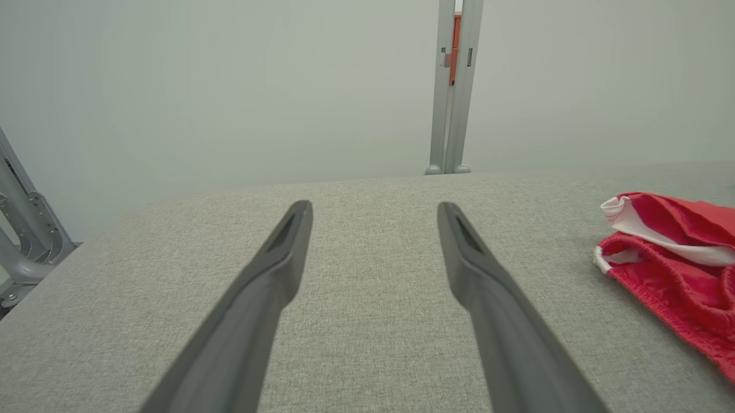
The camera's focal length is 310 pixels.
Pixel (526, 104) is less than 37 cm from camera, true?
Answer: nope
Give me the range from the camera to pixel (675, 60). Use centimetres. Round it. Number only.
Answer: 64
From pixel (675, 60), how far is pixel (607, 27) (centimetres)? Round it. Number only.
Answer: 19
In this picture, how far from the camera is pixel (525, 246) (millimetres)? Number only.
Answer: 294
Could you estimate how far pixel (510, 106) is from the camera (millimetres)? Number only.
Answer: 678
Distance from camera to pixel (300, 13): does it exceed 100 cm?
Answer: nope
